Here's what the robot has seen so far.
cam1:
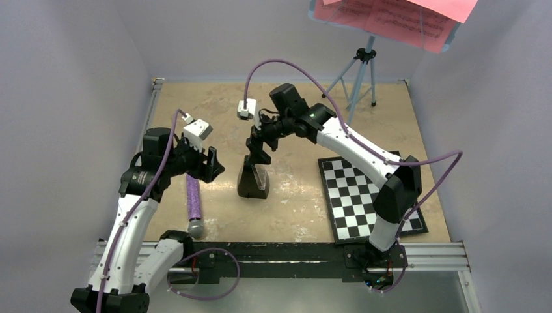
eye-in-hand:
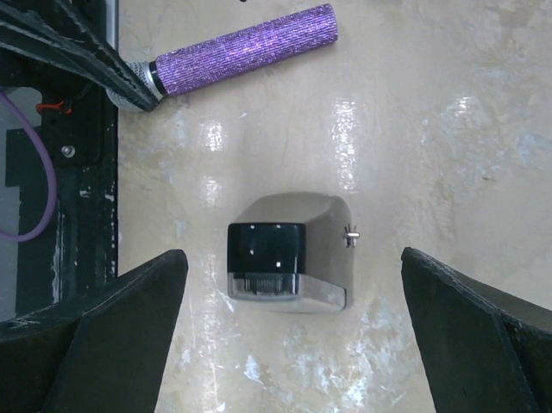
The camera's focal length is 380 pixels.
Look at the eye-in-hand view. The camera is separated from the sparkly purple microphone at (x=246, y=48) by 0.369m.
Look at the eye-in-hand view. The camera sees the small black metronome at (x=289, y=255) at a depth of 0.176m.
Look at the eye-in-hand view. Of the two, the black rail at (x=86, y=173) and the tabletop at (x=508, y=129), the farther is the black rail.
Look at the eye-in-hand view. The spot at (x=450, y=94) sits 0.365m from the camera.
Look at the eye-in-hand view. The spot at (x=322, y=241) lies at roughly 0.212m from the camera.
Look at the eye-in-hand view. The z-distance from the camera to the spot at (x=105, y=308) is 0.089m.
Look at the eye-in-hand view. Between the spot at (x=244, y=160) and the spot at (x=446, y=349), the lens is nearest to the spot at (x=446, y=349).
